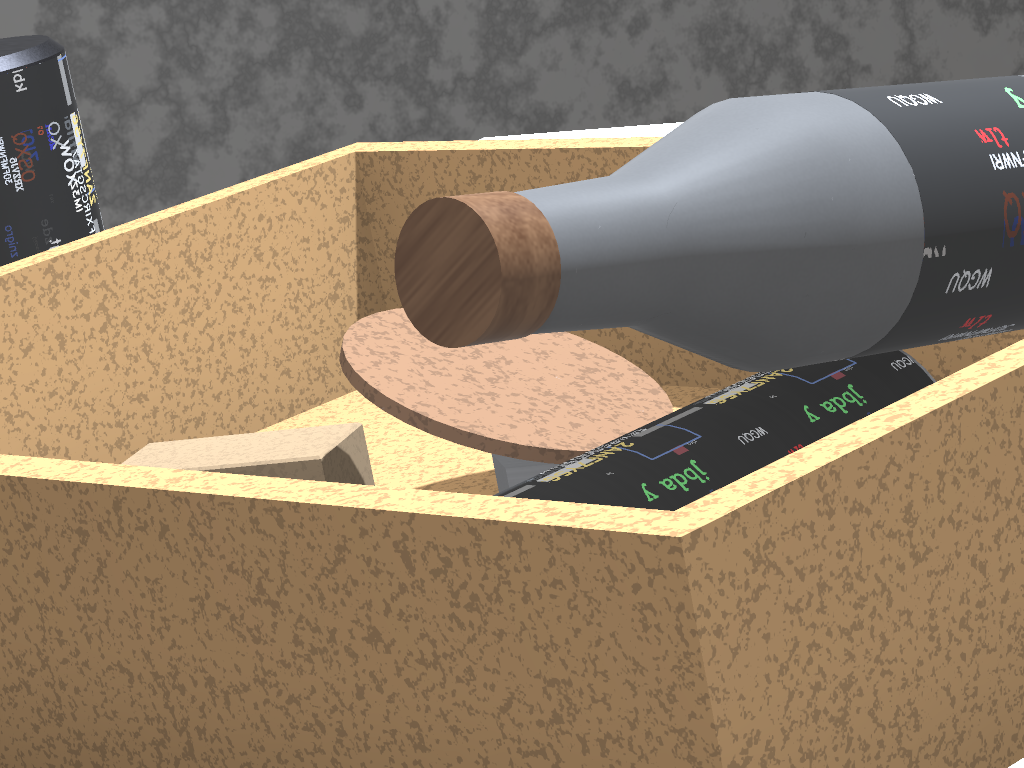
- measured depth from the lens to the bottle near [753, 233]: 71.1 cm.
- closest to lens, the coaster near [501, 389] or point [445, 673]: Point [445, 673].
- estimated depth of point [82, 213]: 110.0 cm.
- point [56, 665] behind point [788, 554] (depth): 12.6 cm.
